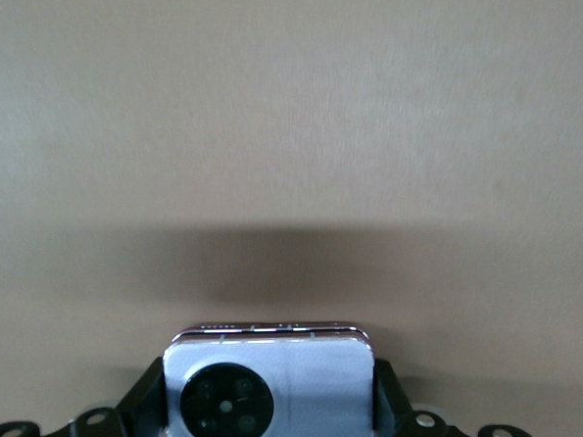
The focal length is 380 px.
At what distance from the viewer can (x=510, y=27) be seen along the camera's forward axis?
13.1cm

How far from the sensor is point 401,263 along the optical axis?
0.141 m

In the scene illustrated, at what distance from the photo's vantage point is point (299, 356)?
0.434 feet

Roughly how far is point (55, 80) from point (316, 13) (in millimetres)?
104

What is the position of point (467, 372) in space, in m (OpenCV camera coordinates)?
(0.067, 0.059, 0.141)

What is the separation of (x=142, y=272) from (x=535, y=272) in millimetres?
150

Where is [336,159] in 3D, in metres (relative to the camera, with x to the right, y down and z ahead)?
(0.017, -0.022, 0.141)

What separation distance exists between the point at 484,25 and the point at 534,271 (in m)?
0.089

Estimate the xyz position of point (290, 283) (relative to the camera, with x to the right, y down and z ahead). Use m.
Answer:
(0.000, 0.025, 0.146)

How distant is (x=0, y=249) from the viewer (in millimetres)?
157

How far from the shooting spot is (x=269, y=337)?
0.442ft

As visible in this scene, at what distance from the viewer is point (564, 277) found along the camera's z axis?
0.444 ft

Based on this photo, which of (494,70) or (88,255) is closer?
(494,70)

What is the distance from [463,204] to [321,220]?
0.052 meters

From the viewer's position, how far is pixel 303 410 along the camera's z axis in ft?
0.436

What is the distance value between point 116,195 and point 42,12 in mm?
75

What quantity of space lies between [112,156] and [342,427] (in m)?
0.134

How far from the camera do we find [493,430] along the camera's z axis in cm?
9.8

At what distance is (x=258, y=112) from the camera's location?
0.466 feet
